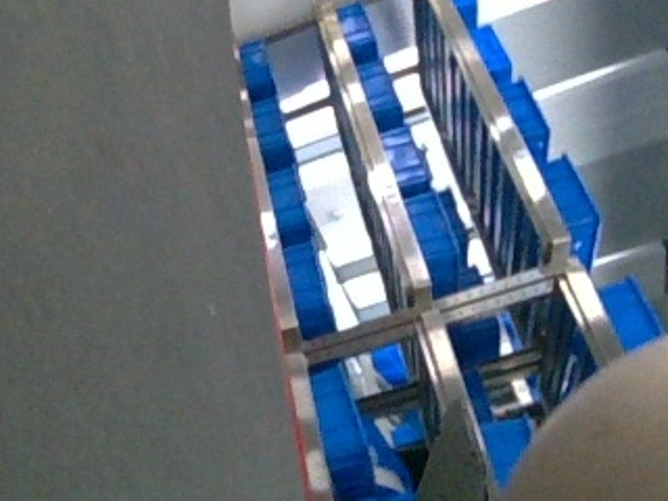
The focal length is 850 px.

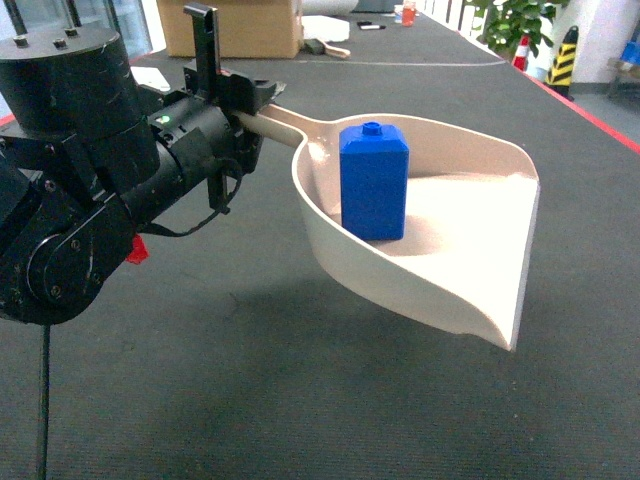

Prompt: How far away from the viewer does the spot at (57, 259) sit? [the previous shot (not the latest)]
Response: 42.6 centimeters, roughly.

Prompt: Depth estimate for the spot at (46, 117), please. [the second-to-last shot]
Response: About 39.7 centimeters from the camera.

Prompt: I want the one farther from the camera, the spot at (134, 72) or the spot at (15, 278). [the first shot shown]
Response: The spot at (134, 72) is further.

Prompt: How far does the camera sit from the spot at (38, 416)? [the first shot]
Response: The spot at (38, 416) sits about 43.0 centimeters away.

